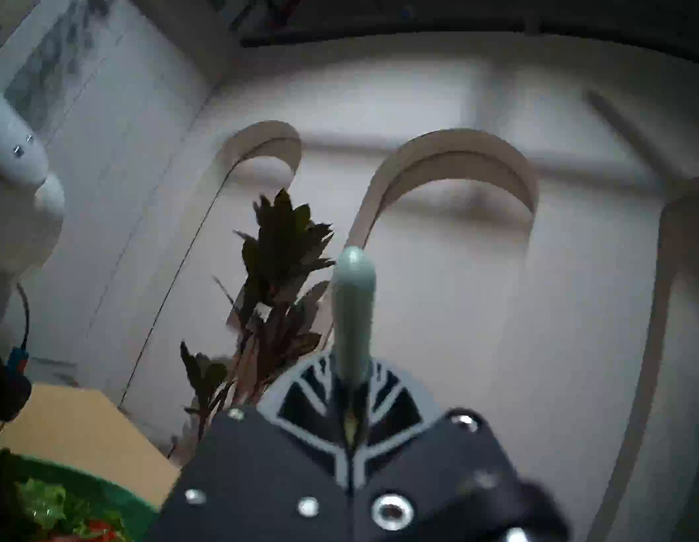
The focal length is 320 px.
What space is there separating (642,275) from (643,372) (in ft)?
1.315

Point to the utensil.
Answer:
(354, 303)

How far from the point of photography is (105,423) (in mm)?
468

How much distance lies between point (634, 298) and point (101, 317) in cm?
304.2

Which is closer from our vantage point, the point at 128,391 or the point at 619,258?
the point at 619,258

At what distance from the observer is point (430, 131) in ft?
5.342

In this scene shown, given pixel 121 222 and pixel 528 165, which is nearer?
pixel 528 165

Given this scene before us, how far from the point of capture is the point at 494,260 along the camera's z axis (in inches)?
58.28

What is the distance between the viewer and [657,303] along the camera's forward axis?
1.159 m

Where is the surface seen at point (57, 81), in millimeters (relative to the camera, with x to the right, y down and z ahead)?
(-1769, -1137, 1523)

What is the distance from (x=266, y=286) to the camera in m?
1.448

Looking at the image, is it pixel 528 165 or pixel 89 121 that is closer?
pixel 528 165

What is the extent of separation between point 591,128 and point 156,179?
279.5cm

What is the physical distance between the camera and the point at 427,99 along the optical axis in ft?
5.610

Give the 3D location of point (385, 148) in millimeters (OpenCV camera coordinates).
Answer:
(192, -653, 1692)

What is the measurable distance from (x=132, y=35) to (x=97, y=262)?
1.600 metres

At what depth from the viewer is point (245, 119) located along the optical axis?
2236 millimetres

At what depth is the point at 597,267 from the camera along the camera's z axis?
44.88 inches
